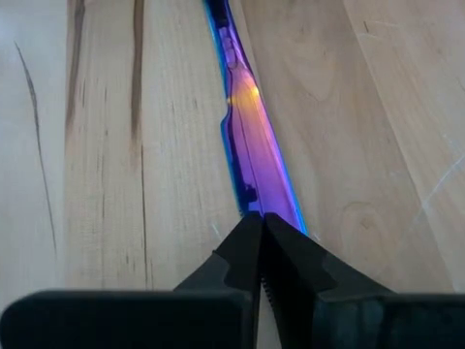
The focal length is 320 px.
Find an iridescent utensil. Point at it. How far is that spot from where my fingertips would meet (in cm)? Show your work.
Where the fingertips would meet: at (264, 227), depth ≈ 10.9 cm
Iridescent utensil: at (260, 177), depth ≈ 11.0 cm
Ahead = object depth - fingertip depth = 11.0 - 10.9 = 0.1 cm
Right of the fingertips ≈ -0.1 cm
Down from the fingertips ≈ -1.7 cm
Distance = sqrt(ahead^2 + right^2 + down^2) = sqrt(0.1^2 + (-0.1)^2 + (-1.7)^2) = 1.7 cm
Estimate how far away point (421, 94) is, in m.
0.12
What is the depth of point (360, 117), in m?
0.12
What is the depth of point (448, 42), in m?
0.12
